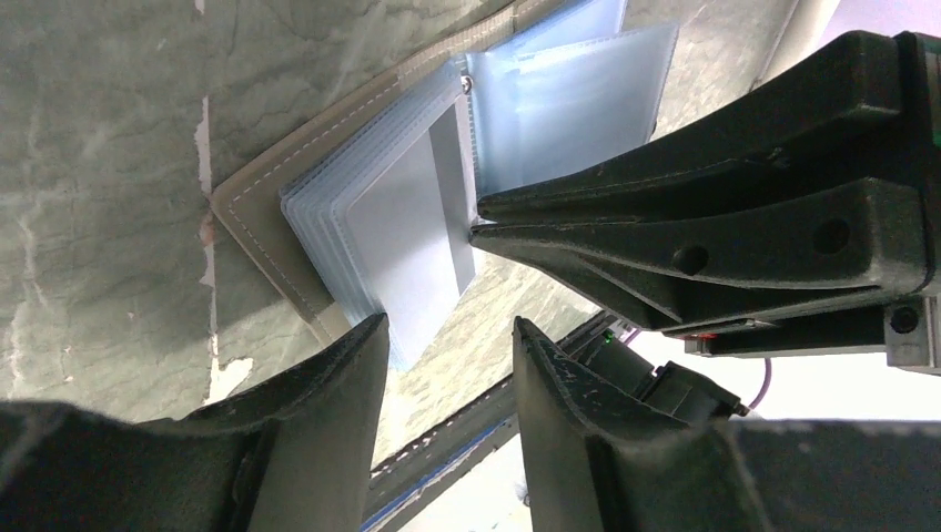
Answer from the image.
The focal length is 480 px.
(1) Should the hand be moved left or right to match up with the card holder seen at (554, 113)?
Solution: right
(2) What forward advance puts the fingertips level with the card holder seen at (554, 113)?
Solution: 59 millimeters
